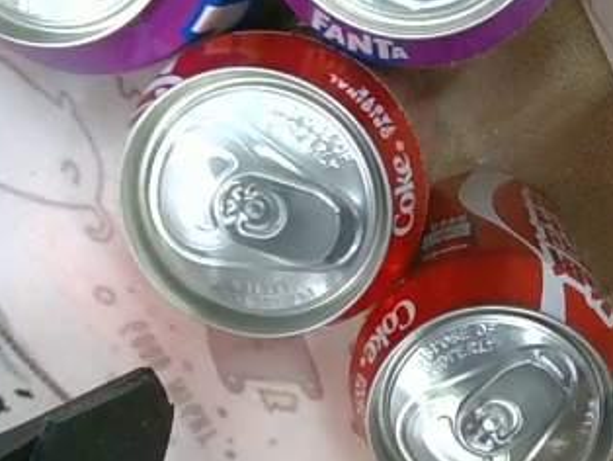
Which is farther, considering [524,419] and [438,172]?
[438,172]

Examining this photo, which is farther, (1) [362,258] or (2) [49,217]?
(2) [49,217]

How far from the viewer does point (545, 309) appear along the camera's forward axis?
0.152 meters

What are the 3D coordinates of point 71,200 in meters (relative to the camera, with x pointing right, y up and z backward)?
(-0.053, 0.007, -0.188)

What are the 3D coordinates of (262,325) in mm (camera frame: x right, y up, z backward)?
(-9, -20, -159)

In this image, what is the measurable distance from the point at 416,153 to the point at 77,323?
0.260 feet

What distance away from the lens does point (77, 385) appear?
15.8cm

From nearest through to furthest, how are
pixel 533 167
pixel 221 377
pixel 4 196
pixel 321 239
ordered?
1. pixel 321 239
2. pixel 4 196
3. pixel 221 377
4. pixel 533 167

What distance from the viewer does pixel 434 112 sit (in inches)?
9.93

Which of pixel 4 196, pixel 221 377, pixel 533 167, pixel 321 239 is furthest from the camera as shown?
pixel 533 167

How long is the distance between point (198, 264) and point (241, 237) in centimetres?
1.1

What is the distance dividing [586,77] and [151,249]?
0.505 ft

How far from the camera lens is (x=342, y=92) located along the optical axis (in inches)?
5.80

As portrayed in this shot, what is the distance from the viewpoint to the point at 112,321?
0.175m

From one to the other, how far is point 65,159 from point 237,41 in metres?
0.061

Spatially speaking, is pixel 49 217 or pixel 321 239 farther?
pixel 49 217

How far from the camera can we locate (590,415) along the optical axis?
0.501 feet

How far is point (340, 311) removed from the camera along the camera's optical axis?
154mm

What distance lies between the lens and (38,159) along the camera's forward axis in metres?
0.185

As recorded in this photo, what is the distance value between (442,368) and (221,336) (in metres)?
0.066

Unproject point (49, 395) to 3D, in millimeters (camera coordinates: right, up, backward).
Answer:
(-49, -32, -154)

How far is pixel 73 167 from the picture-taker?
19.4 centimetres

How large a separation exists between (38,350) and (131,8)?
0.221 feet
